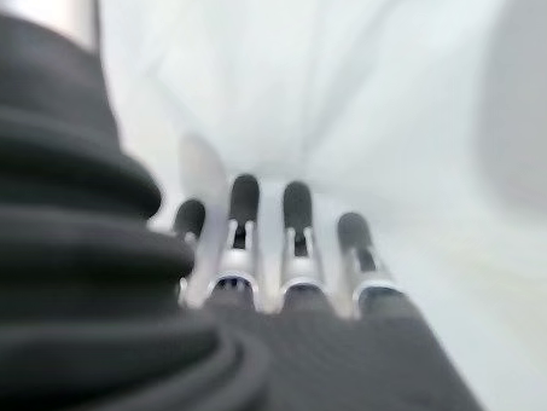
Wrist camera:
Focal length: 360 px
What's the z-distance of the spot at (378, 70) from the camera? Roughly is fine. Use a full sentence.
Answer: Relative to the camera, the spot at (378, 70) sits at a depth of 0.13m.
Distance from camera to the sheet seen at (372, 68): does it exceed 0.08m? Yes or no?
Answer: Yes
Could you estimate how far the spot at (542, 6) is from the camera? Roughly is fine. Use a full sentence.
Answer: The spot at (542, 6) has a depth from the camera of 0.12m.
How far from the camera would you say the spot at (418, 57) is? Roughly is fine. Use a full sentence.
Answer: The camera sees the spot at (418, 57) at a depth of 0.13m.
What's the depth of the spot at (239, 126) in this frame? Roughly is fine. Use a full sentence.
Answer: The spot at (239, 126) appears at a camera distance of 0.14m.
